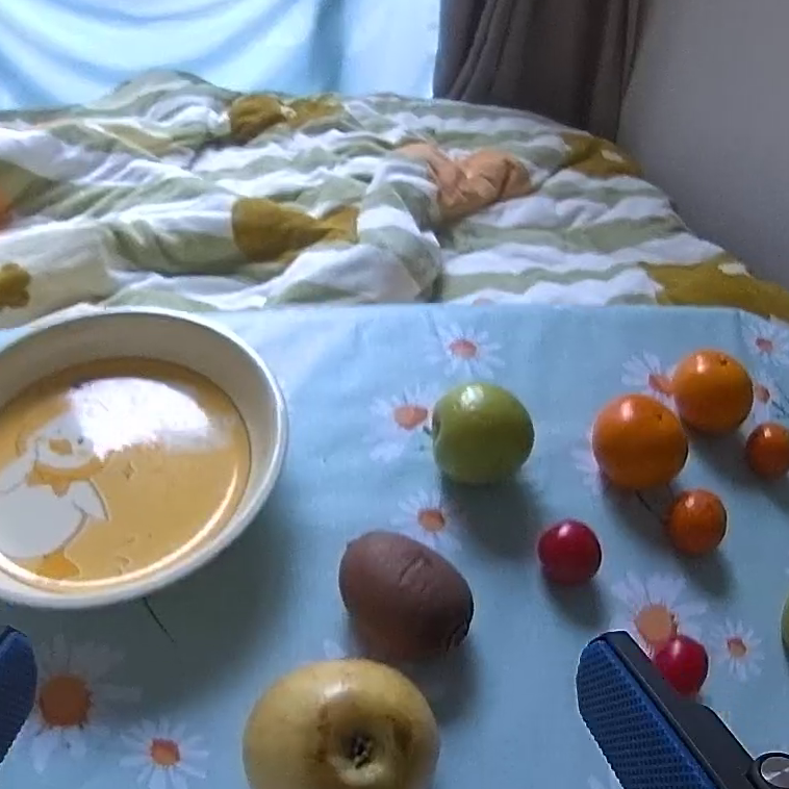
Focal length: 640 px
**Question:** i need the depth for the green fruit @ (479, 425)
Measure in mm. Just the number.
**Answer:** 308

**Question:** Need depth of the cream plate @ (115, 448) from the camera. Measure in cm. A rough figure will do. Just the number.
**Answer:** 34

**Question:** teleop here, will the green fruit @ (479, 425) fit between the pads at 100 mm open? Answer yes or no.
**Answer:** Yes

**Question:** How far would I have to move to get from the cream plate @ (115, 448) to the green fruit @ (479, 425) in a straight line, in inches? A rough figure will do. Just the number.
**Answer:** 8

